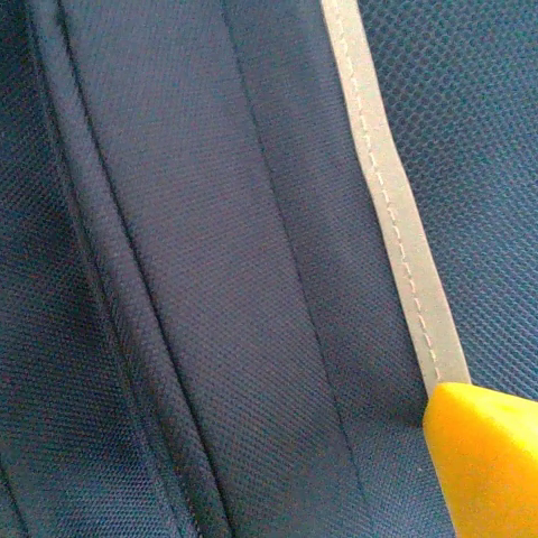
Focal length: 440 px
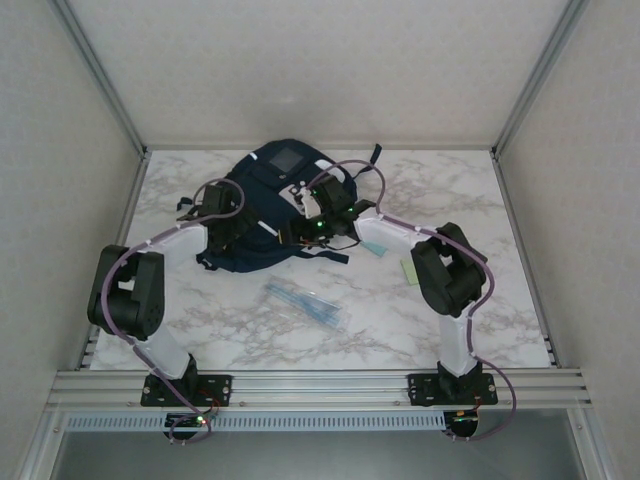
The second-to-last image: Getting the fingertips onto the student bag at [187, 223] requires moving 0 cm left, 4 cm up and 0 cm forward.
